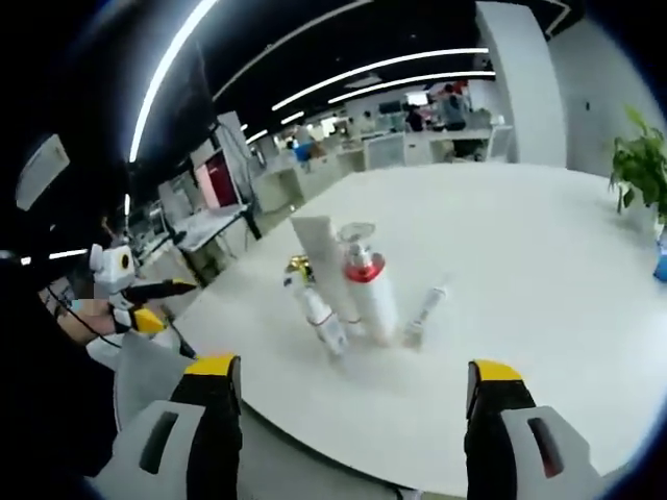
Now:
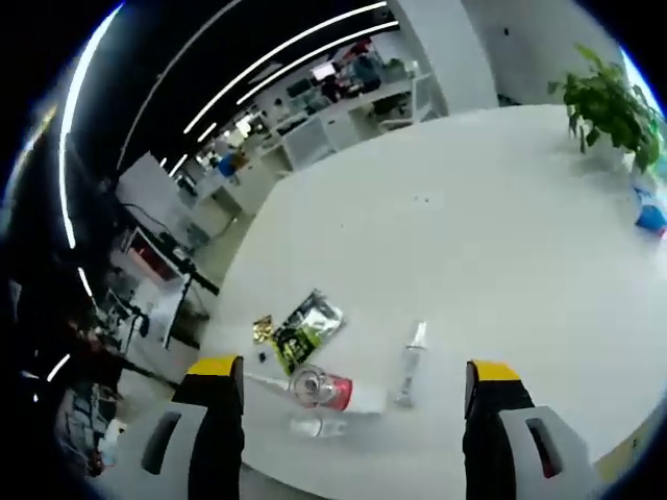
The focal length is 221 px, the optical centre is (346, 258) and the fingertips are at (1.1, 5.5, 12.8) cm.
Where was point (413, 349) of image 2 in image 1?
[436, 291]
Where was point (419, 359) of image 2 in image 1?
[439, 299]
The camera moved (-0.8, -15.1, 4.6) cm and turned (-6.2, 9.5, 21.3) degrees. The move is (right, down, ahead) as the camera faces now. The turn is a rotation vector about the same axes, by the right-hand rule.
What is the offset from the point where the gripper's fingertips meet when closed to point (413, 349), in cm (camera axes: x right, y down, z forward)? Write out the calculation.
Match in image 1: (436, 291)
Lens distortion: too large to triangulate
Estimated depth ≈ 27.1 cm
Right of the camera ≈ 9.0 cm
Down from the camera ≈ 12.3 cm
From the fingertips = (right, down, depth) - fingertips = (9.0, 12.3, 27.1) - (1.1, 5.5, 12.8) = (7.9, 6.8, 14.3) cm
Between the fingers? no
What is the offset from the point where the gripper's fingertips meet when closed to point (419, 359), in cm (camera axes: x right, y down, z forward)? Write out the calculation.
Match in image 1: (439, 299)
Lens distortion: too large to triangulate
Estimated depth ≈ 28.4 cm
Right of the camera ≈ 10.5 cm
Down from the camera ≈ 14.7 cm
From the fingertips = (right, down, depth) - fingertips = (10.5, 14.7, 28.4) - (1.1, 5.5, 12.8) = (9.4, 9.2, 15.6) cm
Between the fingers? no
